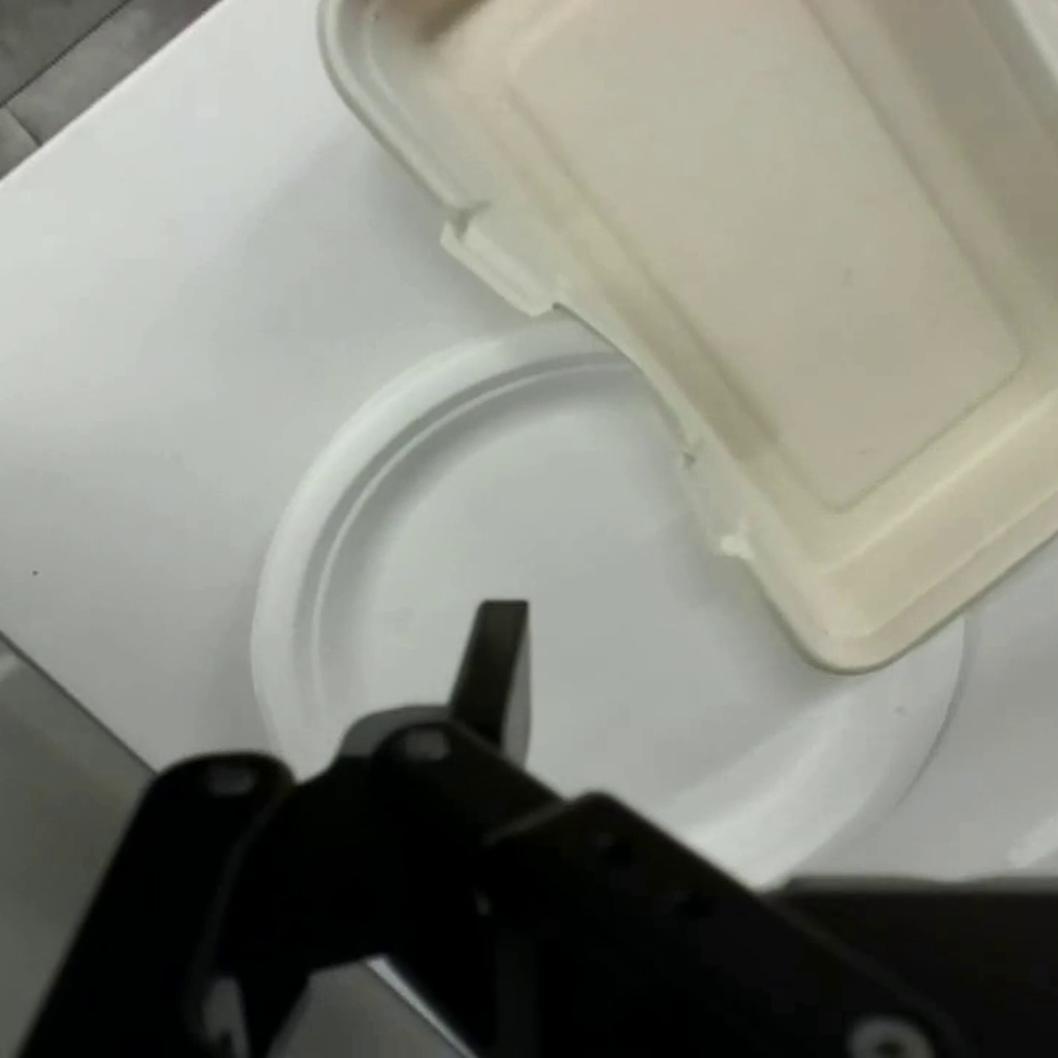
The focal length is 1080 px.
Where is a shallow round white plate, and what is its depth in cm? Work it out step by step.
Location: (492, 490)
Edges: (285, 512), (956, 674)
Size in pixels = sqrt((956 - 285)^2 + (674 - 512)^2) = 690 px
True size: about 22.3 cm
Depth = focal length * true size / size in pixels = 1080 * 22.3 / 690 = 34.9 cm
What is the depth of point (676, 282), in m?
0.312
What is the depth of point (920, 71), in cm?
30.3
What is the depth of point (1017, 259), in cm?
32.2
